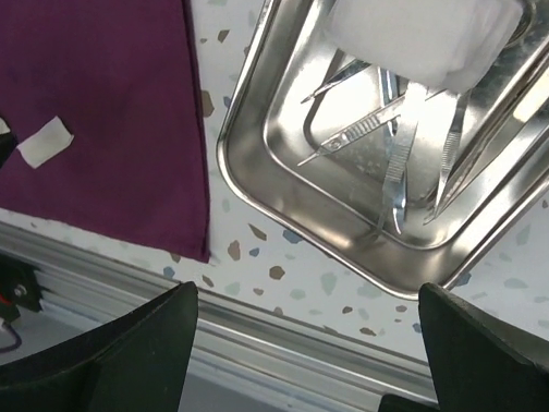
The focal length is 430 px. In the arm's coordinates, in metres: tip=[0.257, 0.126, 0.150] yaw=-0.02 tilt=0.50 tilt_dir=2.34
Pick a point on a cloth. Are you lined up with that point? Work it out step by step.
Cloth: at (90, 50)
Where the gripper would land: (390, 164)
Offset right in the image: about -0.219 m
Offset up in the image: about 0.056 m
Image right, in the arm's axes = (cos(yaw), sin(yaw)) = (cos(-0.02), sin(-0.02)) = (1.000, -0.020)
Image up, in the arm's axes = (-sin(yaw), cos(yaw)) = (0.020, 1.000)
Move = offset right * image right + offset up * image up = -0.219 * (1.000, -0.020) + 0.056 * (0.020, 1.000) = (-0.218, 0.060) m
Goal = tip + move = (0.257, 0.126) + (-0.218, 0.060) = (0.039, 0.186) m
Length of the move = sqrt((-0.218)^2 + 0.060^2) = 0.226 m
Lined up (within 0.02 m)? 0.226 >= 0.02, so no
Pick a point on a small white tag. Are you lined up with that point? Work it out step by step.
Small white tag: at (52, 140)
Where the gripper would land: (390, 164)
Offset right in the image: about -0.289 m
Offset up in the image: about -0.017 m, after correcting for the viewing angle (in raw pixels, the point is above the landing spot)
Image right, in the arm's axes = (cos(yaw), sin(yaw)) = (cos(-0.02), sin(-0.02)) = (1.000, -0.020)
Image up, in the arm's axes = (-sin(yaw), cos(yaw)) = (0.020, 1.000)
Move = offset right * image right + offset up * image up = -0.289 * (1.000, -0.020) + (-0.017) * (0.020, 1.000) = (-0.289, -0.011) m
Goal = tip + move = (0.257, 0.126) + (-0.289, -0.011) = (-0.032, 0.115) m
Length of the move = sqrt((-0.289)^2 + (-0.011)^2) = 0.289 m
Lined up (within 0.02 m)? 0.289 >= 0.02, so no
